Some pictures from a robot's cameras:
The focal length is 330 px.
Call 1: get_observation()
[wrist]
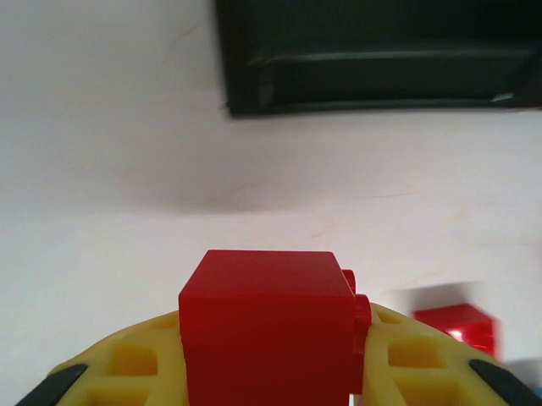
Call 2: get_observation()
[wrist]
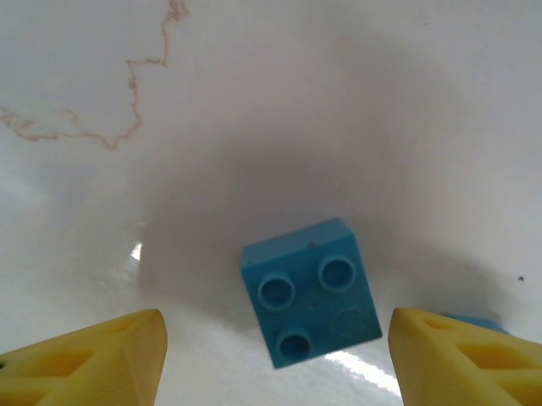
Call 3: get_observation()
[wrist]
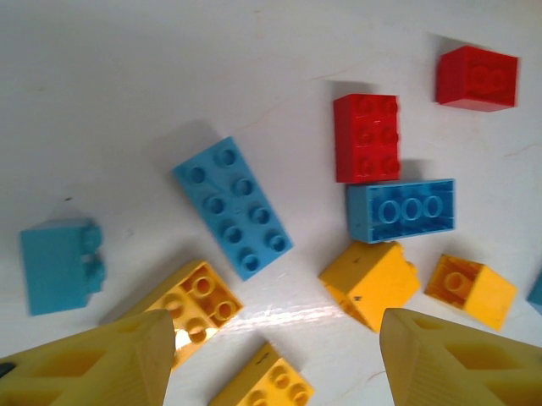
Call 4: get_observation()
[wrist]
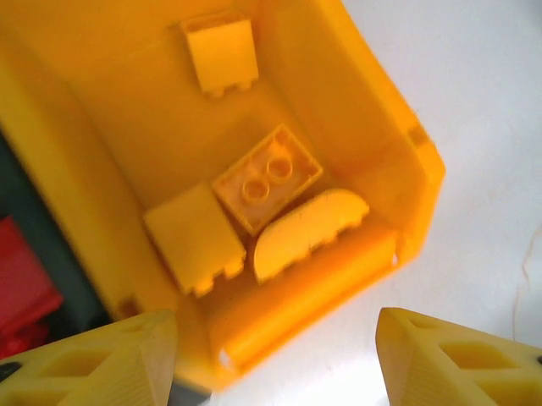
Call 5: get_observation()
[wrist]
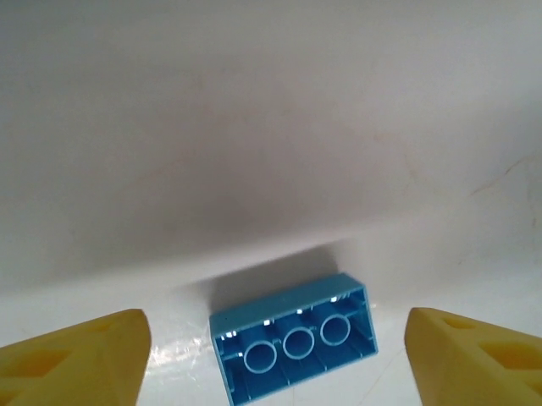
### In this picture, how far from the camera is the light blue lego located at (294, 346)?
About 5.2 inches

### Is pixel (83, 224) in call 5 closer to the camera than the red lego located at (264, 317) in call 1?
No

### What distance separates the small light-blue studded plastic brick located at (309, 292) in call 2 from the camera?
About 3.4 inches

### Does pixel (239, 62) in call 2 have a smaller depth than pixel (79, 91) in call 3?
Yes

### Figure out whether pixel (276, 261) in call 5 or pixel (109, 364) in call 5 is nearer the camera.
Pixel (109, 364) in call 5

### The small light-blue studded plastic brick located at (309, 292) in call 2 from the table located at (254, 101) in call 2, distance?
About 2.2 inches

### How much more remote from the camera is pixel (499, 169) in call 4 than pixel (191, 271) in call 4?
About 2.5 inches

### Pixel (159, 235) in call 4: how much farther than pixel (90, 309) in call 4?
About 1.8 inches

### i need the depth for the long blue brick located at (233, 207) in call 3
About 6.1 inches

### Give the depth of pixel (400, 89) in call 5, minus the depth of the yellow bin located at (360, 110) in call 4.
0.9 inches

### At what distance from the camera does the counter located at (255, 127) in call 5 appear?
About 5.6 inches

